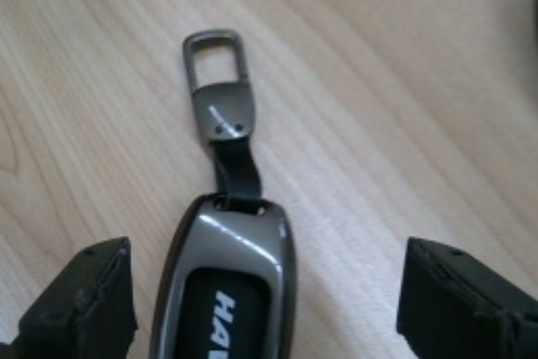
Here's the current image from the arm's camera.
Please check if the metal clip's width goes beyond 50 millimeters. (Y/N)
N
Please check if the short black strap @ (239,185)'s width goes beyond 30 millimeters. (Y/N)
N
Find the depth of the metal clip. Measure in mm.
150
